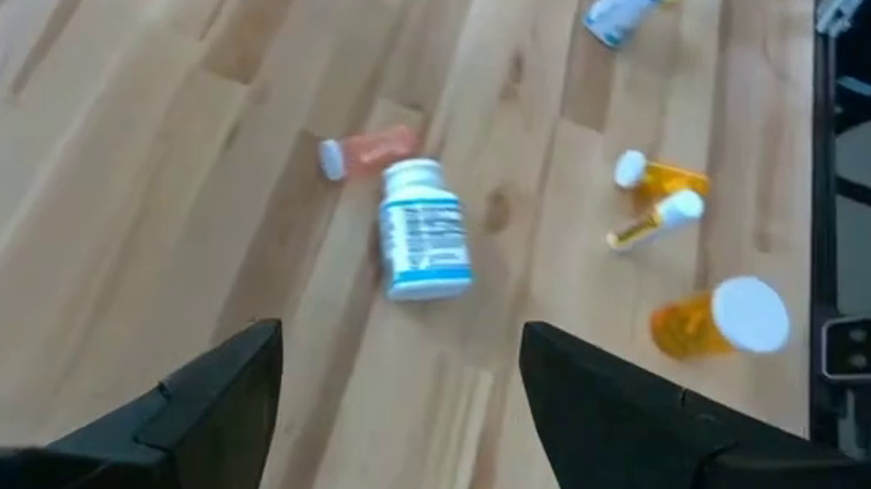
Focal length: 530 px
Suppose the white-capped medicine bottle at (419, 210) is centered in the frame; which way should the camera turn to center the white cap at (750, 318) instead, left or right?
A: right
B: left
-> A
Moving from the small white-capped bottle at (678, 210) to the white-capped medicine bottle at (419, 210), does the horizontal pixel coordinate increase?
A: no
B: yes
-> A
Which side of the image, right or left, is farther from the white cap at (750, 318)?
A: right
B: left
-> B
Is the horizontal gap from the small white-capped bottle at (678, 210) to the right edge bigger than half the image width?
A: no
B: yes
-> A
